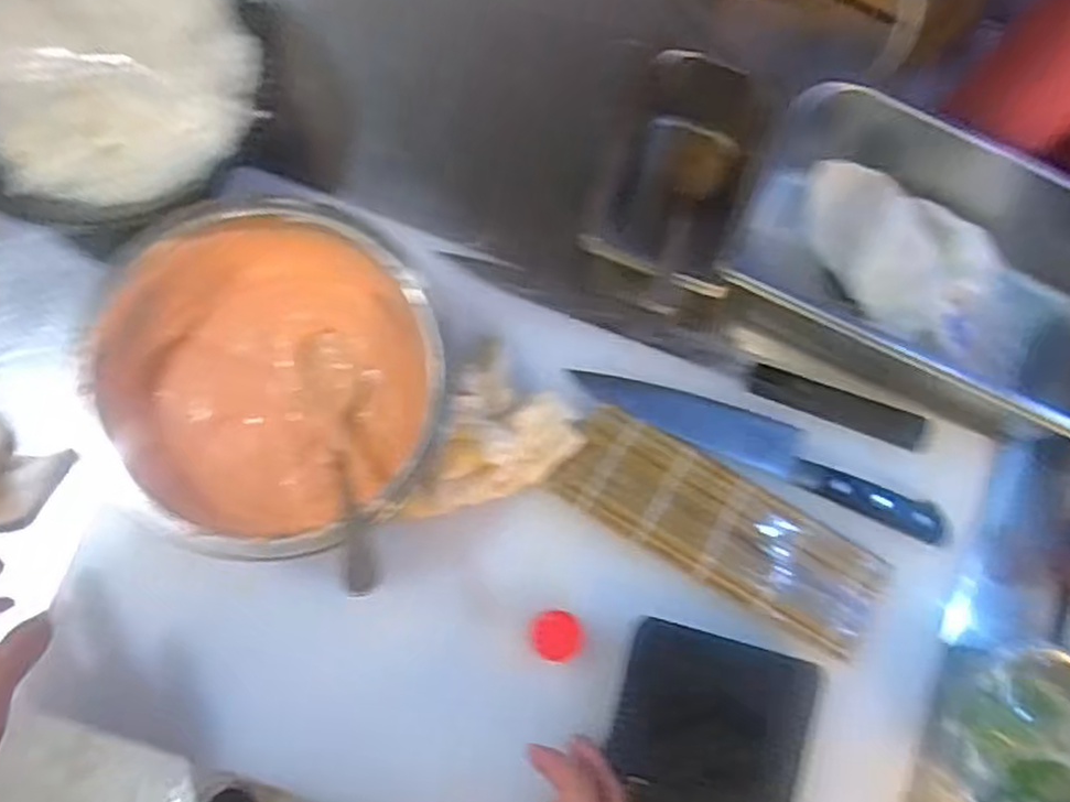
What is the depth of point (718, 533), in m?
0.599
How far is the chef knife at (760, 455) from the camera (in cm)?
62.7
